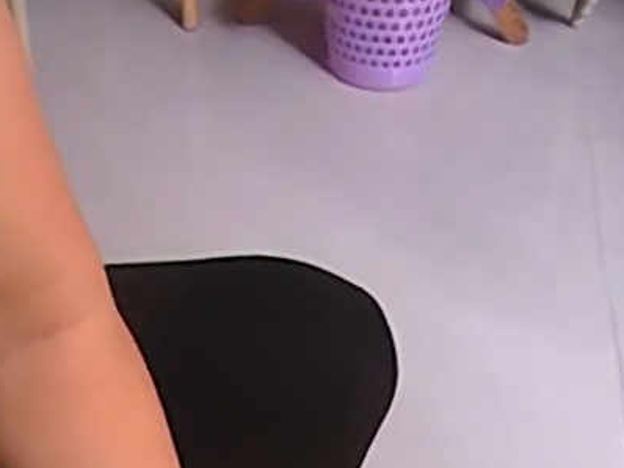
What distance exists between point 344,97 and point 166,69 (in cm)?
32.0

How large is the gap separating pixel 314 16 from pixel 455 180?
518 millimetres

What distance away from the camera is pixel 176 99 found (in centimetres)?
156.5

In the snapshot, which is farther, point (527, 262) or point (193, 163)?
point (193, 163)

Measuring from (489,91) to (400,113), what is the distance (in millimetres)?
147

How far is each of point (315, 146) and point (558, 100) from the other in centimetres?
38.2

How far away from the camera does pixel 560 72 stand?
1.481 meters

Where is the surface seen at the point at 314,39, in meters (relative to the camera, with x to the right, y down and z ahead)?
(0.005, -0.368, 1.769)

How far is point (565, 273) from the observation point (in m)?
1.245

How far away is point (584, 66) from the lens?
4.944 ft

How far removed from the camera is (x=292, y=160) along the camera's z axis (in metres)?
1.486

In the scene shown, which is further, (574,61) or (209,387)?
(574,61)

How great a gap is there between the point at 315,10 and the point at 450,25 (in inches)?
11.70

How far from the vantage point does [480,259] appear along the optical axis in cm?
131.7

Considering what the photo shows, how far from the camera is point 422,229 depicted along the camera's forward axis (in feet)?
4.523

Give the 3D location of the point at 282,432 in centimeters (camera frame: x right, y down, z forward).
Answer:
(-1.5, 10.5, 50.1)

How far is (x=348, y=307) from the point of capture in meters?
0.505

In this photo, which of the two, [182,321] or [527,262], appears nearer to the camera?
[182,321]

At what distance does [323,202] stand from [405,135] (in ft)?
0.532

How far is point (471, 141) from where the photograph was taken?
1.404 m

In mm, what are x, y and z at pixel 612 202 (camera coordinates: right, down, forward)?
(418, -44, 1302)

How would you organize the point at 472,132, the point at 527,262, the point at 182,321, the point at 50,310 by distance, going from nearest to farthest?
the point at 50,310
the point at 182,321
the point at 527,262
the point at 472,132

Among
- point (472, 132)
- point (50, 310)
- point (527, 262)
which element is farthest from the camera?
point (472, 132)
